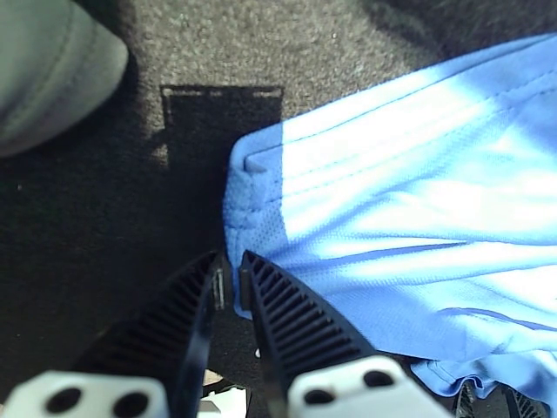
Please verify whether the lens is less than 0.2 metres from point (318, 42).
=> yes
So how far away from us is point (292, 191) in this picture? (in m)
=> approximately 0.151 metres
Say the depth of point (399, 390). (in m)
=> approximately 0.075 metres
